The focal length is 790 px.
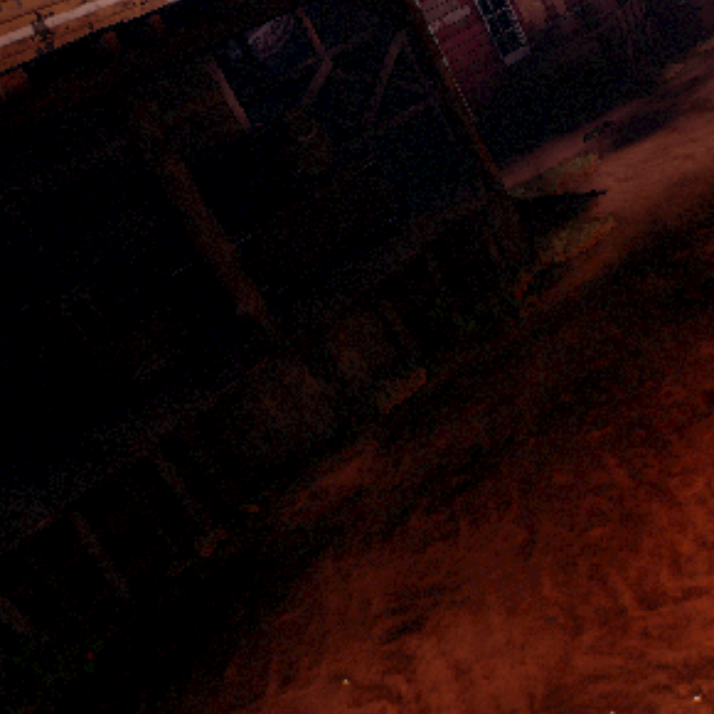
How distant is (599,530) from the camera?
3.94m

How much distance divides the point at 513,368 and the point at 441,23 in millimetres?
11390

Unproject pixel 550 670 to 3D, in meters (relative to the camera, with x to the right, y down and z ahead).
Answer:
(0.84, 1.35, 3.33)

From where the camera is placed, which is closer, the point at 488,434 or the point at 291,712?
the point at 291,712

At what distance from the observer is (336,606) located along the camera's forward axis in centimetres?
463

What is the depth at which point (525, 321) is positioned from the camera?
7239 millimetres

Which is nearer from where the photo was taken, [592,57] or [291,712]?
[291,712]

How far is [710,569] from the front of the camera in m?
3.31

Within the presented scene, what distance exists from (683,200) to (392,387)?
3.70 meters

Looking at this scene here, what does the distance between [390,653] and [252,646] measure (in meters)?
1.12

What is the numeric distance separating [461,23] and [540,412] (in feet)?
41.5

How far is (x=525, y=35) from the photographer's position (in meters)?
16.8

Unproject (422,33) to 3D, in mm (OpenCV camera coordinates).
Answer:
(688, -3263, 7925)

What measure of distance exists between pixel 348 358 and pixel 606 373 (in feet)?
8.43

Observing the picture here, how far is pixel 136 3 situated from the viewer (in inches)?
408

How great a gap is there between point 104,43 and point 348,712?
4.73m

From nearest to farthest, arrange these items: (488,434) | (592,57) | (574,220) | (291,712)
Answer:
(291,712) < (488,434) < (574,220) < (592,57)

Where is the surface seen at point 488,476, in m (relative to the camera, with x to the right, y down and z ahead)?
(0.87, 0.77, 5.05)

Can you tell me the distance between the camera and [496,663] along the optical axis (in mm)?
3518

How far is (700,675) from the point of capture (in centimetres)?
289

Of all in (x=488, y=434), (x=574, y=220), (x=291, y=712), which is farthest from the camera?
(x=574, y=220)

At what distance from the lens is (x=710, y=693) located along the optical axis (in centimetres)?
280
